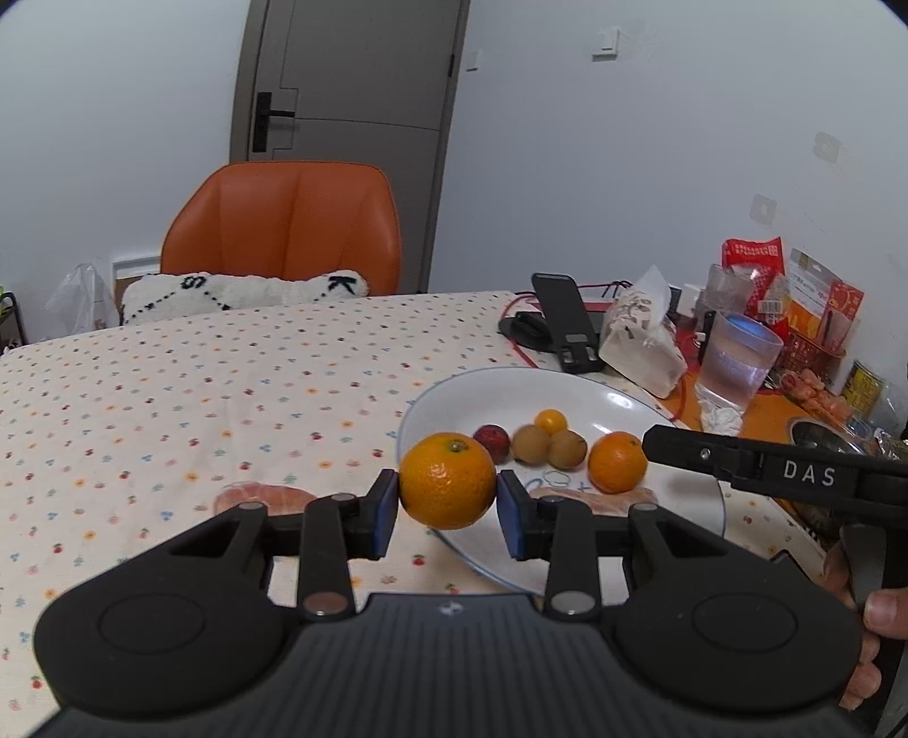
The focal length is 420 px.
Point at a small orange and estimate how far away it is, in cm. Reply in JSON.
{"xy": [446, 472], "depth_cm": 13.9}
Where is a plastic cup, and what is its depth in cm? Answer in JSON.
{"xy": [742, 352], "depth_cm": 35.7}
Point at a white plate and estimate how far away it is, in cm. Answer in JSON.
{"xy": [503, 395], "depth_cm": 30.6}
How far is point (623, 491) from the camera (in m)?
0.250
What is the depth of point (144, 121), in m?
0.991
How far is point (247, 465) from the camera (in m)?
0.242
